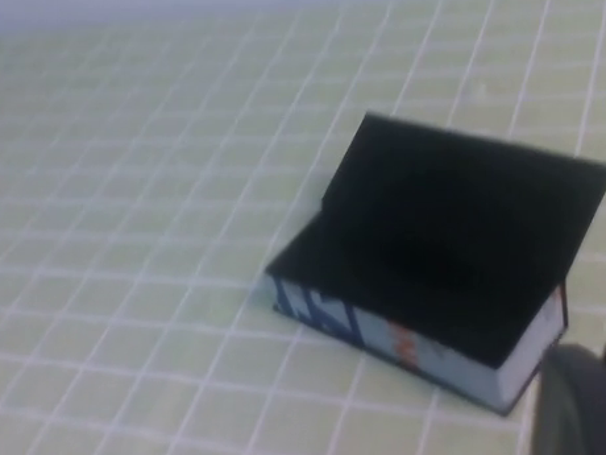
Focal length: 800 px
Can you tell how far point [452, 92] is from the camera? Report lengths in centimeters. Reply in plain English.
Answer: Approximately 62cm.
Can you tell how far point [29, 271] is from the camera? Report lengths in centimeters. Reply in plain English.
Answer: Approximately 60cm.
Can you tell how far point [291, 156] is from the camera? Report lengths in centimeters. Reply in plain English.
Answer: Approximately 62cm.
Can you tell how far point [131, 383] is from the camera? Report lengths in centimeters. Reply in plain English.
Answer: Approximately 49cm.
